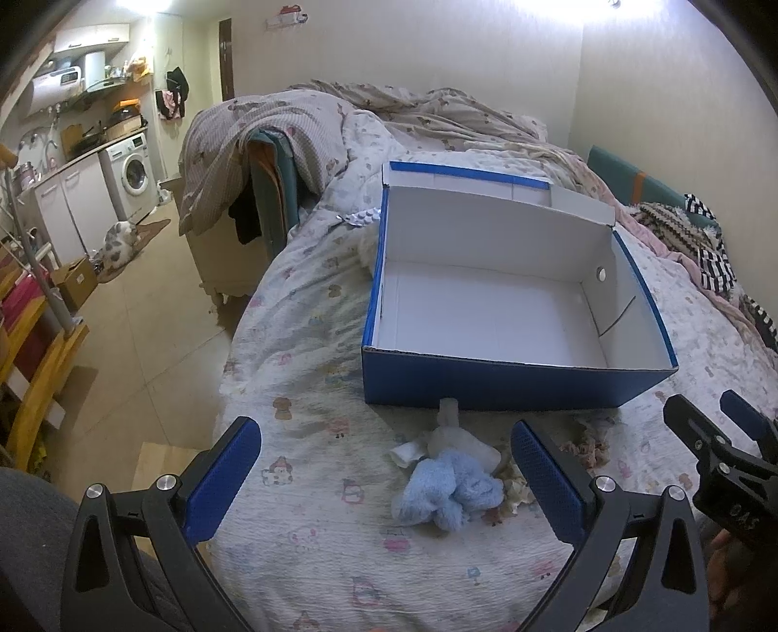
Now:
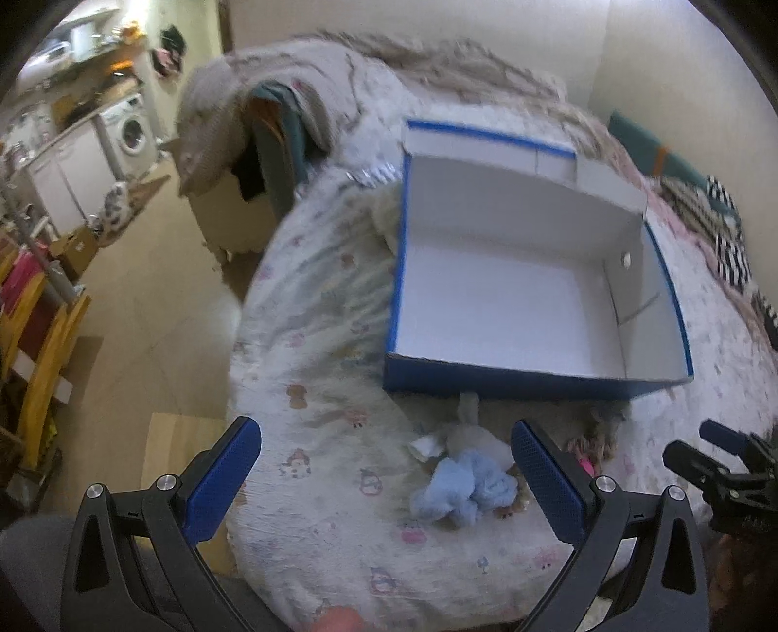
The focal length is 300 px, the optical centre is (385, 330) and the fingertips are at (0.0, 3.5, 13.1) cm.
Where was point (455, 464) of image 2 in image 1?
[434, 462]
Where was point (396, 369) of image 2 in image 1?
[374, 369]
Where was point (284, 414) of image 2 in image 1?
[269, 425]
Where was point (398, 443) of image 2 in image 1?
[380, 452]
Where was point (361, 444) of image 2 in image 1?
[343, 454]
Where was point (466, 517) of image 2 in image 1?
[451, 519]
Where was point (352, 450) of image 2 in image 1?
[334, 460]
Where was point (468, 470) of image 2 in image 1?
[447, 468]
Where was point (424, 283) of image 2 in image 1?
[406, 304]
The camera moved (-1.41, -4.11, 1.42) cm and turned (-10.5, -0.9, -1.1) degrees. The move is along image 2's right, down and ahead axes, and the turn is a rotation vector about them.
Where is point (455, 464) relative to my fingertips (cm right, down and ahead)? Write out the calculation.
In image 1: (434, 462)
Lens distortion: small
Corrected for the turn = (434, 462) rotated by (10.5, 0.9, 1.1) degrees = (434, 402)
Shift in y = 402 - 464 = -62 px
Pixels from centre = 402 - 330 = 72 px
Depth = (focal length · move down - pixels from centre · move ahead) / shift = (300 · (-4.11) - 72 · 1.42) / (-62) = (-1233 - 102.24) / (-62) = -1335.24 / (-62) = 21.5 cm
Right of the camera ≈ 5.5 cm
Down from the camera ≈ 10.5 cm
Offset = (right, down, depth) - fingertips = (5.5, 10.5, 21.5) - (0.0, 3.5, 13.1) = (5.5, 7.0, 8.4) cm
Between the fingers? no
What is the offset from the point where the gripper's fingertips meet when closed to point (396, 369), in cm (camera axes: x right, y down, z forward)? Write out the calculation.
In image 1: (374, 369)
Lens distortion: small
Corrected for the turn = (374, 369) rotated by (10.5, 0.9, 1.1) degrees = (379, 314)
Shift in y = 314 - 369 = -55 px
Pixels from centre = 314 - 330 = -16 px
Depth = (focal length · move down - pixels from centre · move ahead) / shift = (300 · (-4.11) - (-16) · 1.42) / (-55) = (-1233 - (-22.72)) / (-55) = -1210.28 / (-55) = 22.0 cm
Right of the camera = (x - centre x) · depth / focal length = (396 - 385) · 22.0 / 300 = 0.8 cm
Down from the camera = (y - centre y) · depth / focal length = (369 - 330) · 22.0 / 300 = 2.9 cm
Offset = (right, down, depth) - fingertips = (0.8, 2.9, 22.0) - (0.0, 3.5, 13.1) = (0.8, -0.6, 8.9) cm
Between the fingers? no
